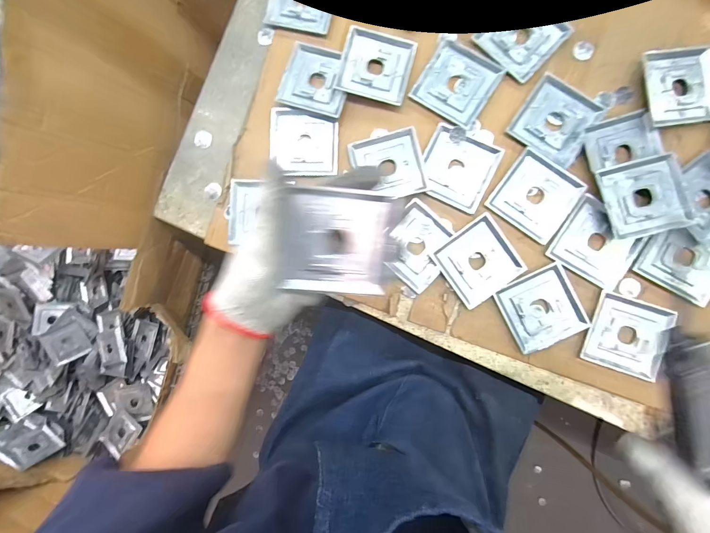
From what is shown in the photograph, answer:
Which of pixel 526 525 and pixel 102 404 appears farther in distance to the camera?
pixel 526 525

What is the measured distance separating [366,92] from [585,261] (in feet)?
1.168

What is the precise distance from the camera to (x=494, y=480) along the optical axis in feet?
1.422

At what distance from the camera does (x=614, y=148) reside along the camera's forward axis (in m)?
0.408

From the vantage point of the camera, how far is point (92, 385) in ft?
2.726

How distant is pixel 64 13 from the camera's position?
399 millimetres

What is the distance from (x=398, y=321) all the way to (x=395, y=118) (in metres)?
0.271

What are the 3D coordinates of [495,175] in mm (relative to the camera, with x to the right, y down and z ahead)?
(181, -117, 423)

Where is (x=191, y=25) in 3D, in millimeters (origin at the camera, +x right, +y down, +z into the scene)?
(-285, -420, 574)

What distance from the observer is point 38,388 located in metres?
0.869

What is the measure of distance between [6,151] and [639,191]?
74.3 centimetres

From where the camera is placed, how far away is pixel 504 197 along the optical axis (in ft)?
1.389

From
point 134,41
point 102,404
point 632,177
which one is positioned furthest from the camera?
point 102,404

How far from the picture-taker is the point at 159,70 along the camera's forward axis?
1.715 feet

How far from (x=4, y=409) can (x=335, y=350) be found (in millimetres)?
1010

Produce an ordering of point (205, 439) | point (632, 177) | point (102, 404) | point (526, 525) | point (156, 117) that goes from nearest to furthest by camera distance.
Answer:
point (205, 439)
point (632, 177)
point (156, 117)
point (102, 404)
point (526, 525)

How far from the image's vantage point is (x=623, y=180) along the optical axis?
0.402 metres

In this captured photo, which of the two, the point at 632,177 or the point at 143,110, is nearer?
the point at 632,177

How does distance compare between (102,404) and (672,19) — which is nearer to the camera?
(672,19)

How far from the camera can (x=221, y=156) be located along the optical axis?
1.537 feet

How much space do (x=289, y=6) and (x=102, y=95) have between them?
0.287 m

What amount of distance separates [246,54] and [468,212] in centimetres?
37.9

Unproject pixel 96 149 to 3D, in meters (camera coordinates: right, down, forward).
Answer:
(-0.364, -0.165, 0.463)
